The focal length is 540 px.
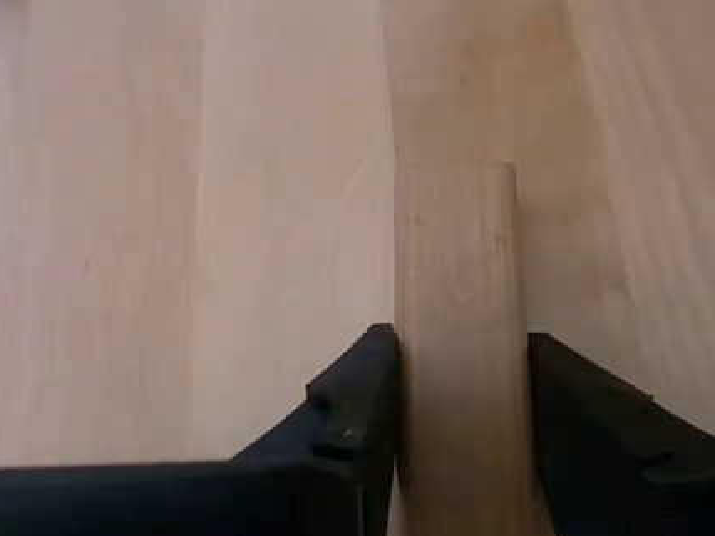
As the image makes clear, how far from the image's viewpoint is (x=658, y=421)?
65mm

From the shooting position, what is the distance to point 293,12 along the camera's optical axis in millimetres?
135

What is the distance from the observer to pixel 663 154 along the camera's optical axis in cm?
11.1

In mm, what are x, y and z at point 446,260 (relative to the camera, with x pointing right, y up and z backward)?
(16, 1, -99)

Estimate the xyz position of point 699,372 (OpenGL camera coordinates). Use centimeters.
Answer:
(6.6, -2.0, -9.7)

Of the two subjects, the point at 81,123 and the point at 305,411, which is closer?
the point at 305,411

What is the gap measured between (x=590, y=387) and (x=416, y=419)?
30mm

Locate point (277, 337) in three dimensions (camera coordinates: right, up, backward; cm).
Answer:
(-1.6, -1.4, -11.2)

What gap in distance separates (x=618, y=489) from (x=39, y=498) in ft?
0.19

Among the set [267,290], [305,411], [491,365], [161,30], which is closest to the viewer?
[305,411]

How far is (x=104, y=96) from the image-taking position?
0.13m

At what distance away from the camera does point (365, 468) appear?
63 millimetres

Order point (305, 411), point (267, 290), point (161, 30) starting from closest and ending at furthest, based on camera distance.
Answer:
point (305, 411) → point (267, 290) → point (161, 30)

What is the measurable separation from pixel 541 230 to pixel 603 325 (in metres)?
0.02

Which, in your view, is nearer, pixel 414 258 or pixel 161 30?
pixel 414 258

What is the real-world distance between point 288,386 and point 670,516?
0.239 feet

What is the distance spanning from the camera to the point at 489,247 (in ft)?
0.32

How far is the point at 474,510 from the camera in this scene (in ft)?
0.29

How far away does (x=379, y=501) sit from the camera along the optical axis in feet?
0.24

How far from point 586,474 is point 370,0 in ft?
0.38

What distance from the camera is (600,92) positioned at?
0.384 feet

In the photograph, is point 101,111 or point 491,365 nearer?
point 491,365

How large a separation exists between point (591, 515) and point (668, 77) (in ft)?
0.32
